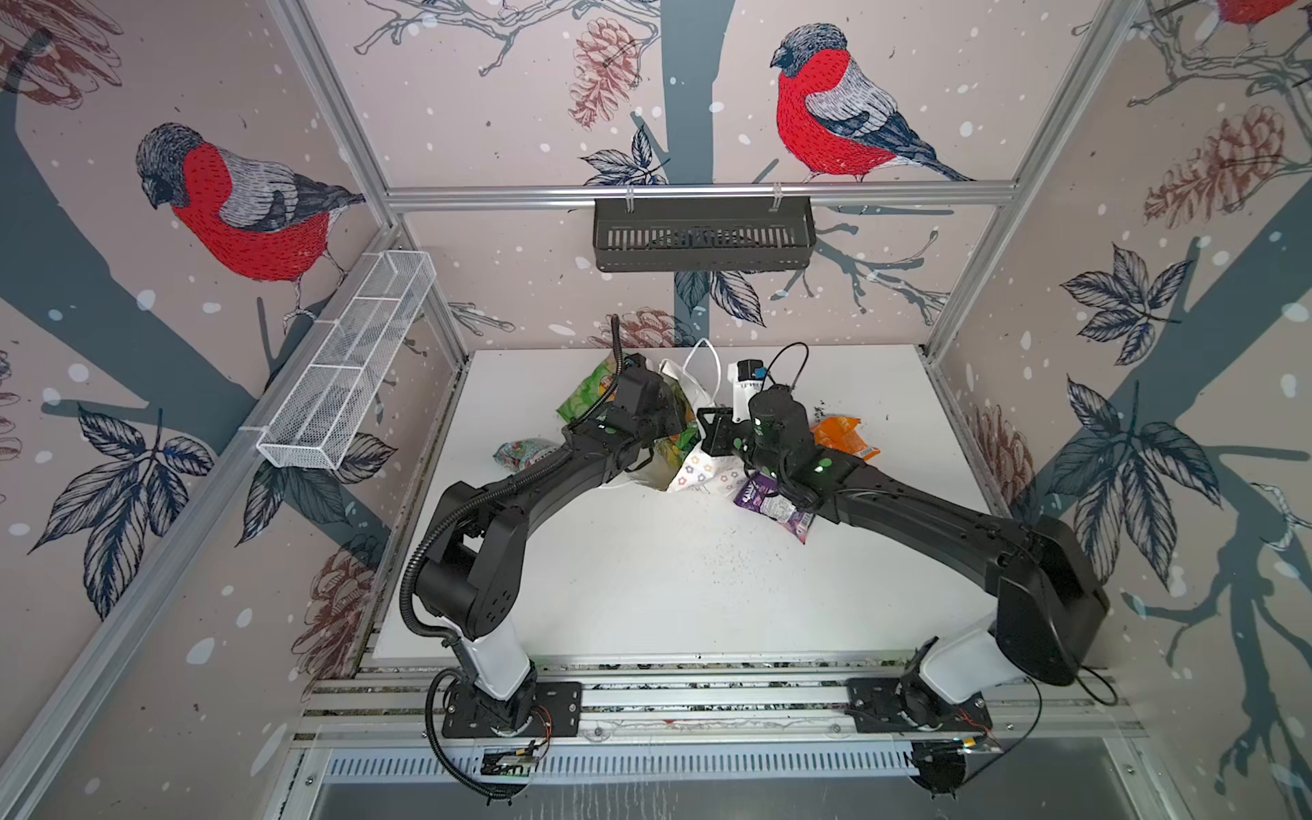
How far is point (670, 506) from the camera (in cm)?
96.5
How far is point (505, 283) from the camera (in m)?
1.128
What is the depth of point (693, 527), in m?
0.941
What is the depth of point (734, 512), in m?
0.954
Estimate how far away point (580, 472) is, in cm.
58.8
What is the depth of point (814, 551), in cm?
90.7
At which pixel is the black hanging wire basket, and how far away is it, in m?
(629, 238), 0.948 m
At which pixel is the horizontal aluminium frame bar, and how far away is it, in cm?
(617, 193), 94.5 cm
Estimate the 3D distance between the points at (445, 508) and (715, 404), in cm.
43.1
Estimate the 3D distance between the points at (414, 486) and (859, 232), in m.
1.077
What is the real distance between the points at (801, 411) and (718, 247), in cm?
57.4
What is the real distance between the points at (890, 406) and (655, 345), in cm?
57.1
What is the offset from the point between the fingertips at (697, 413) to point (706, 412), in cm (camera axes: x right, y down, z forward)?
1.3, -0.2, -2.7
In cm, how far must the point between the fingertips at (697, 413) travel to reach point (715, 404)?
3.8
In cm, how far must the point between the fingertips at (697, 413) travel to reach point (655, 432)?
8.0
